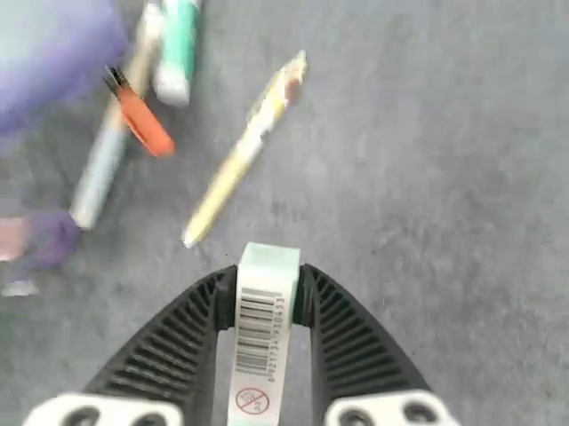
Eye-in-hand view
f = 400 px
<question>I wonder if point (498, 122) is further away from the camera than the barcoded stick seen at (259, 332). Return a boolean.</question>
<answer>true</answer>
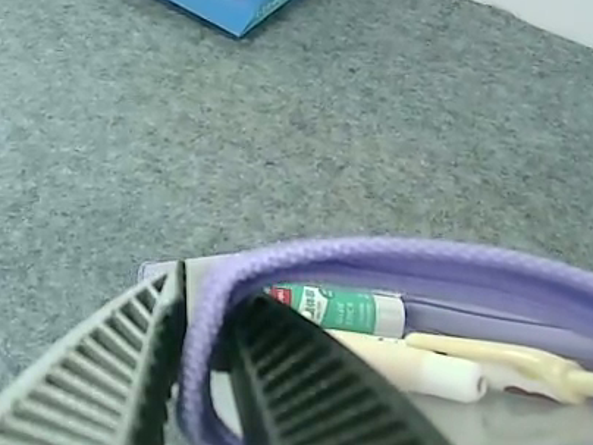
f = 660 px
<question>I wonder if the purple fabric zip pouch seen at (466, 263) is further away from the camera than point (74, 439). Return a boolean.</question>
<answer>true</answer>
